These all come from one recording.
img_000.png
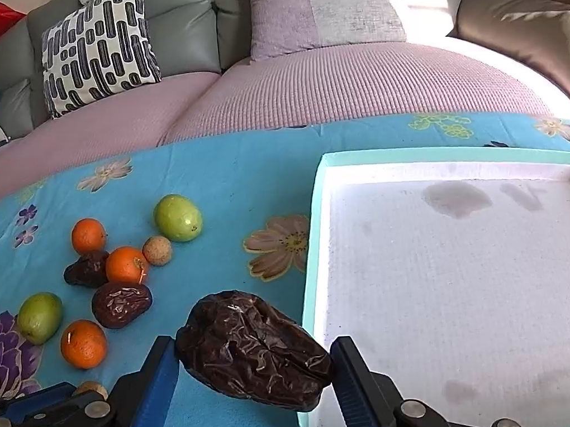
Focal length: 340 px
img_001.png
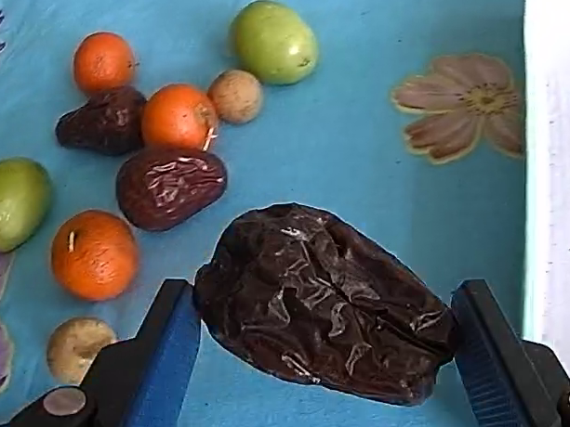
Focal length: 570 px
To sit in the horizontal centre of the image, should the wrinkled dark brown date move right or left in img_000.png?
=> Right.
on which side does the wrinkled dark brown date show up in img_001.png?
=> Left.
